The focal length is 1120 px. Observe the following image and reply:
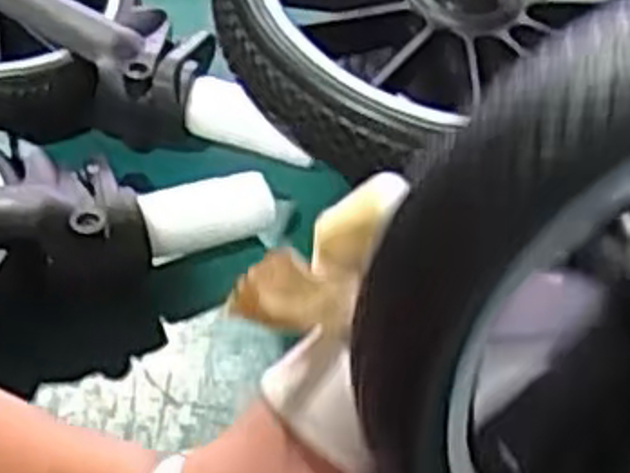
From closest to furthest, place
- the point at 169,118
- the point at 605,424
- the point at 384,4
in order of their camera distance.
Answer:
1. the point at 605,424
2. the point at 384,4
3. the point at 169,118

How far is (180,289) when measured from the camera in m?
0.561

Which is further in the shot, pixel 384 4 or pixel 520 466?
pixel 384 4

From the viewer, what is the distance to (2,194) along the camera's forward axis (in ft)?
1.679

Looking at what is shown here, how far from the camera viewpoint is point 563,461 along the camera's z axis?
12.03 inches

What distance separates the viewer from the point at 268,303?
316 mm

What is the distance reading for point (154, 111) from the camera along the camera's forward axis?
58.4cm

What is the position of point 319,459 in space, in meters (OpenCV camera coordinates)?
(0.001, 0.060, 0.311)

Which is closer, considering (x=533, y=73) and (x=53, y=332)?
(x=533, y=73)

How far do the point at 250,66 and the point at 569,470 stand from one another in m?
0.231

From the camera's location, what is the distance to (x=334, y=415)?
31.2cm

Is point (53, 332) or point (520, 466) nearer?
point (520, 466)

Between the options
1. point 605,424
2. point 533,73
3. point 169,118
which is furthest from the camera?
point 169,118

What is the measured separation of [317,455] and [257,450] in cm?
1.9

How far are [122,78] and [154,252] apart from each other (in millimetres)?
99

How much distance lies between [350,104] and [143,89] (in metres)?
0.166

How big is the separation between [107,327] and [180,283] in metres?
0.043

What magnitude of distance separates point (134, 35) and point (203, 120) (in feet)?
0.208

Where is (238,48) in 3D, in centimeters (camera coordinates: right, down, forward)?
(-3.3, -8.1, 47.3)

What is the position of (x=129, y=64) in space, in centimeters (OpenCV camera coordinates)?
(-9.8, -9.0, 57.8)

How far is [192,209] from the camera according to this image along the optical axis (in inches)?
21.13

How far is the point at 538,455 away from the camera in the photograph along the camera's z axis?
30.7 cm

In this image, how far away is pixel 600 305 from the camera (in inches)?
11.31
